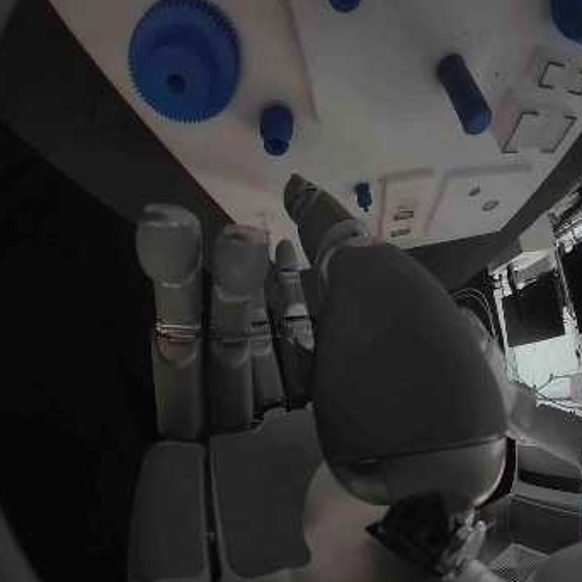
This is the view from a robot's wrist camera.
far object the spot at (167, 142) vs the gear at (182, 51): The spot at (167, 142)
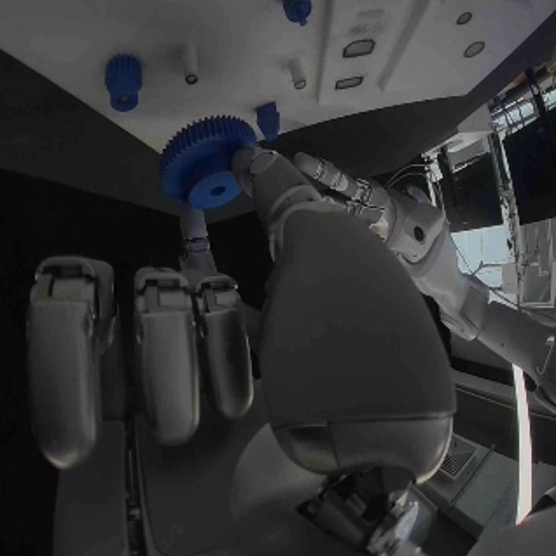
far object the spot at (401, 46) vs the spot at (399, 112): The spot at (399, 112)
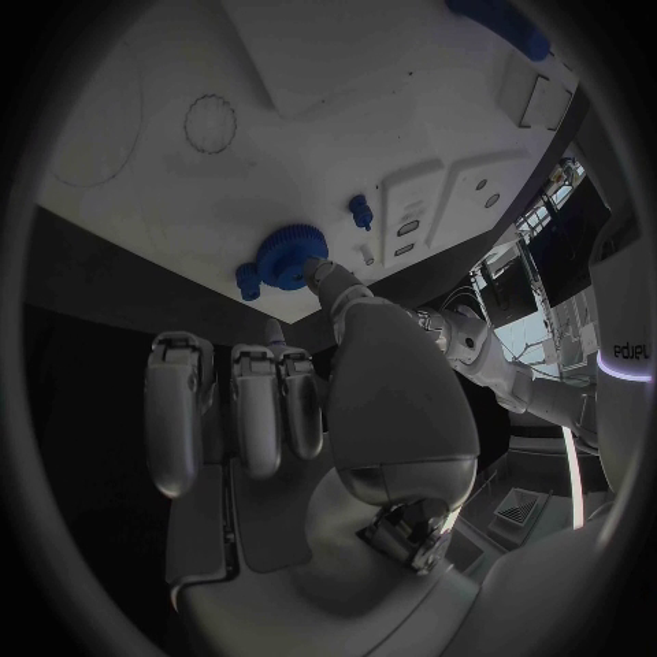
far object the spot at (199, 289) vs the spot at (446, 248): The spot at (446, 248)
